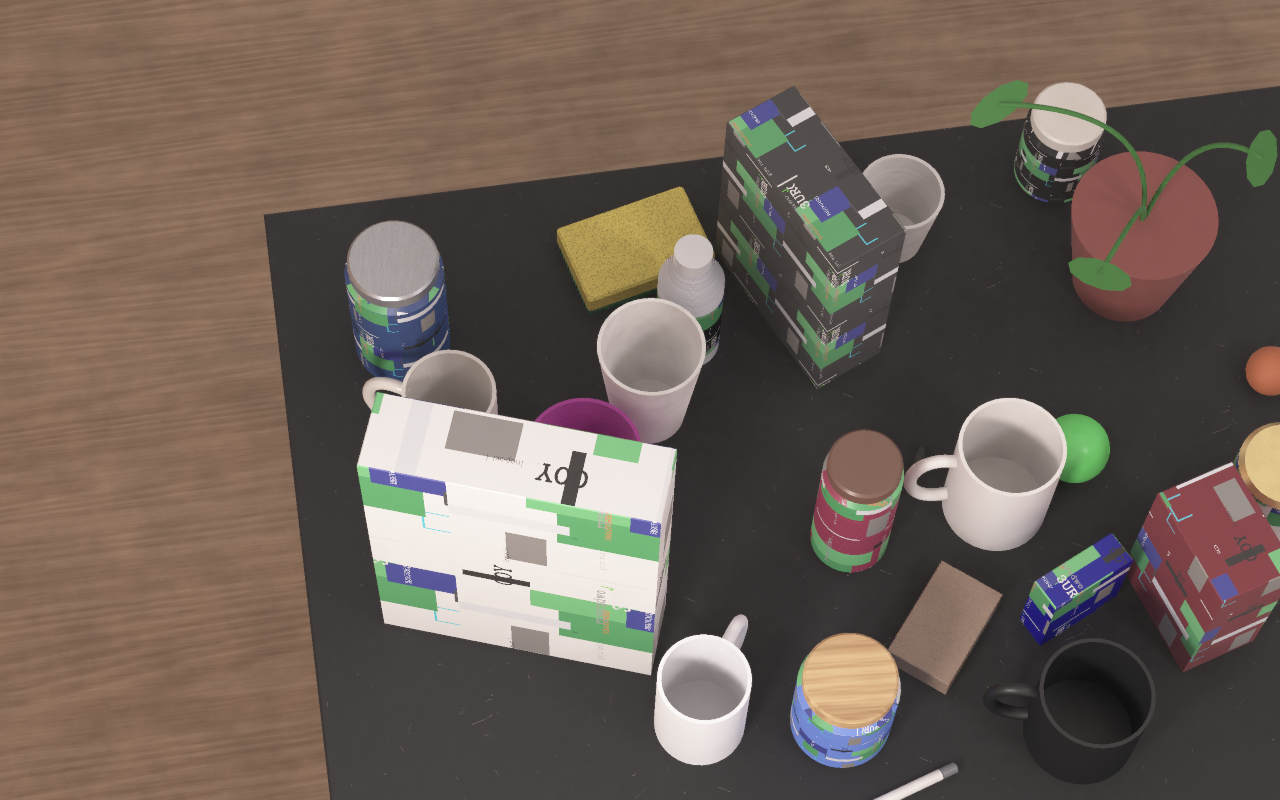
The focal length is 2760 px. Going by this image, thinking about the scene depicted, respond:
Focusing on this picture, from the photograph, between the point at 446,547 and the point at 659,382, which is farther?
the point at 659,382

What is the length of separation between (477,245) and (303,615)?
0.743m

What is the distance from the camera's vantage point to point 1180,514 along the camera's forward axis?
79.76 inches

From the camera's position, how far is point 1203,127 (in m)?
2.343

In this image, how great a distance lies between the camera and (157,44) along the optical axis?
125.90 inches

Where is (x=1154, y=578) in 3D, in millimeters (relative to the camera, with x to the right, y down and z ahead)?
(392, 136, 2108)

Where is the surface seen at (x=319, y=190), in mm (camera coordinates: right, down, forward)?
(-362, -236, 3118)

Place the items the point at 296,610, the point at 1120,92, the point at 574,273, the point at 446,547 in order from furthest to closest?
the point at 1120,92
the point at 296,610
the point at 574,273
the point at 446,547

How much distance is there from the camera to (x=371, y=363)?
2201 millimetres

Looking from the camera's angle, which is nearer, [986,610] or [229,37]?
[986,610]

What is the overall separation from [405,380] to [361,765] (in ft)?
0.963

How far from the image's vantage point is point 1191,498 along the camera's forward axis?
203.2 cm

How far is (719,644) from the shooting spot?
203.8 centimetres

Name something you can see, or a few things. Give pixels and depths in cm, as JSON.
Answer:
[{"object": "box", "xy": [1075, 589], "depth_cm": 207.2}]

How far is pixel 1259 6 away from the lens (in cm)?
325.1

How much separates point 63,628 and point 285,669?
0.238 m

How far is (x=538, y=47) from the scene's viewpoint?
320.6 cm

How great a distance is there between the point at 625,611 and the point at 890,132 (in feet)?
4.197
